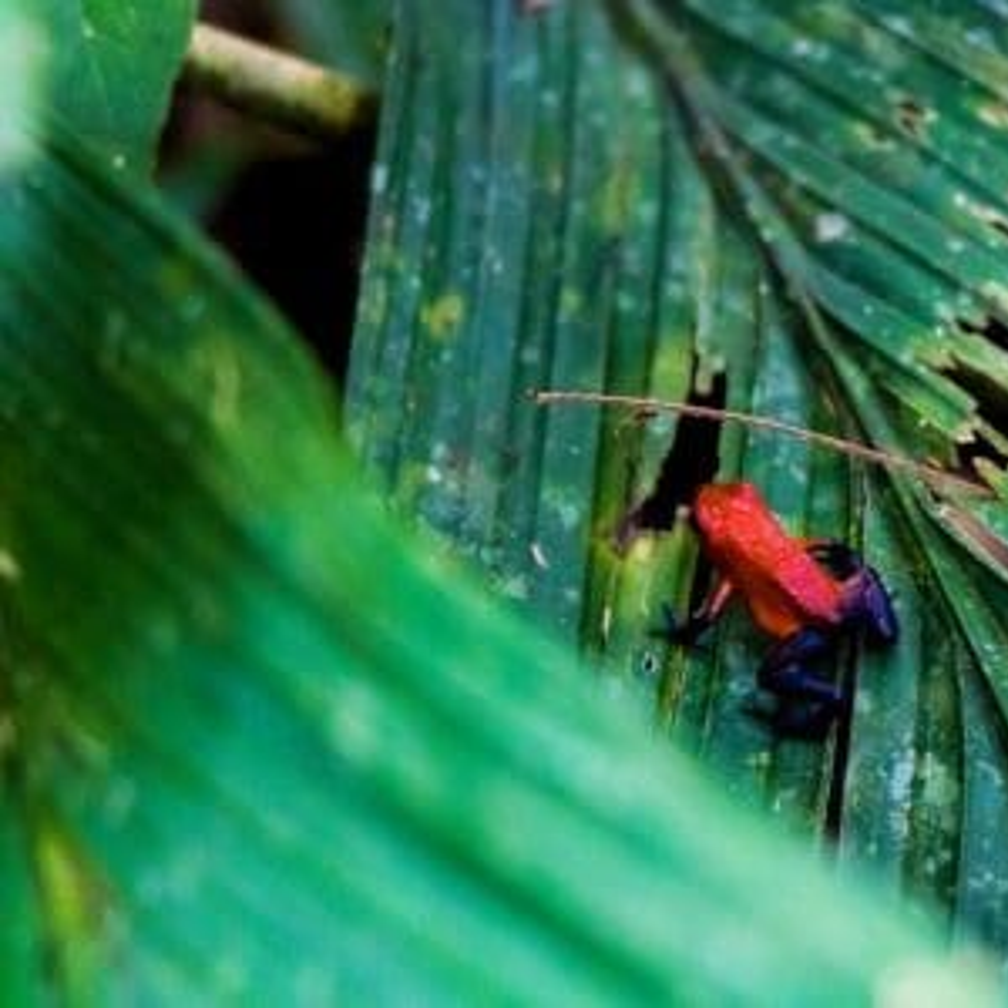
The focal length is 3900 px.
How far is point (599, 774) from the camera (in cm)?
19.9
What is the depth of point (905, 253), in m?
0.36
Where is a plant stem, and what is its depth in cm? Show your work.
Pixel: (277, 85)
Edge pixels: (189, 52), (367, 122)
Size in the image = √((367 − 189)² + (122 − 52)²) = 191 px
Real size ≈ 2.0 cm
Distance = focal length × real size ÷ size in the image = 3900 × 2.0 ÷ 191 = 40.8 cm
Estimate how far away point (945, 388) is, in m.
0.35
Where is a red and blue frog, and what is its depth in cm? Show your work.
Pixel: (784, 599)
Edge pixels: (710, 485), (841, 707)
Size in the image = √((841 − 710)² + (707 − 485)²) = 258 px
Real size ≈ 2.2 cm
Distance = focal length × real size ÷ size in the image = 3900 × 2.2 ÷ 258 = 33.3 cm
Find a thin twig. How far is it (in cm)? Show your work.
Pixel: (767, 425)
Edge pixels: (535, 391), (986, 488)
Size in the image = √((986 − 535)² + (488 − 391)²) = 461 px
Real size ≈ 4.0 cm
Distance = focal length × real size ÷ size in the image = 3900 × 4.0 ÷ 461 = 33.8 cm
